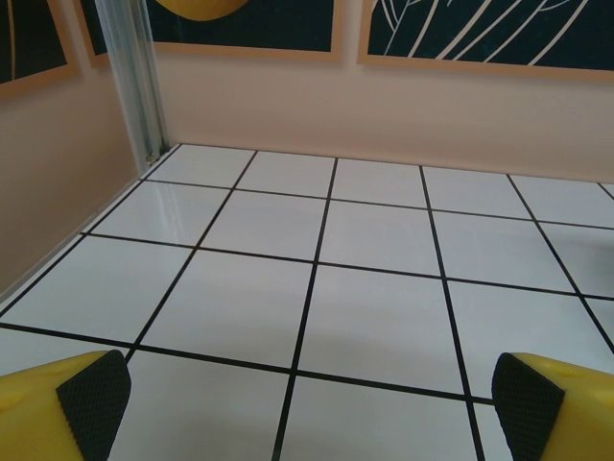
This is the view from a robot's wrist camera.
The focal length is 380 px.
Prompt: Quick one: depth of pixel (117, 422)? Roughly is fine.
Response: 4 in.

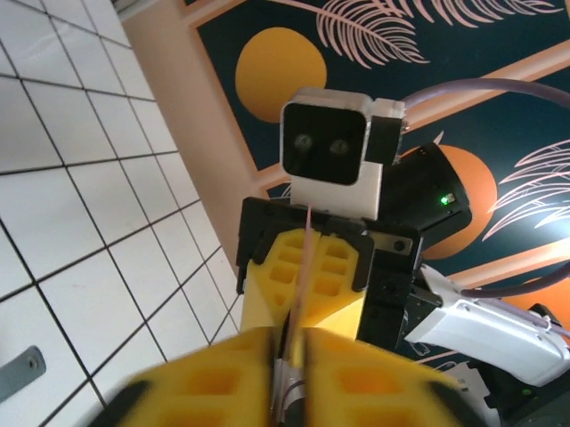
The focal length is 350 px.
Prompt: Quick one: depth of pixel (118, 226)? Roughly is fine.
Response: 17 in.

